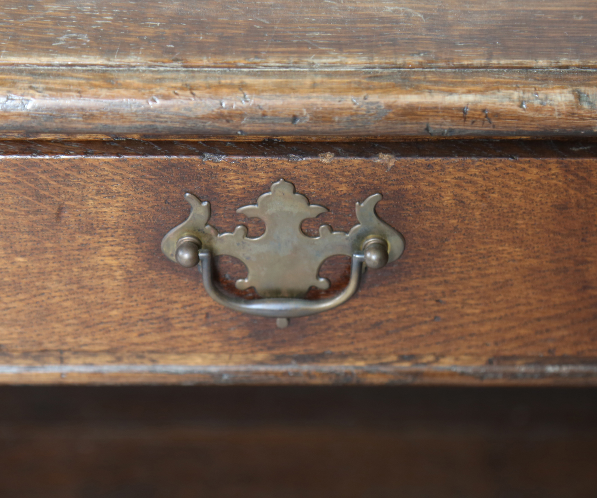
How far back from the lens is the aged brass hardware? Round it. Write numbers in words.
thirty centimetres
Distance of the curved bail handle from the lens? Round it. Write numbers in words.
thirty centimetres
what is distance between the aged brass hardware seen at <284, 251> and the curved bail handle seen at <281, 303>
Round it. Write numbers in words.
two centimetres
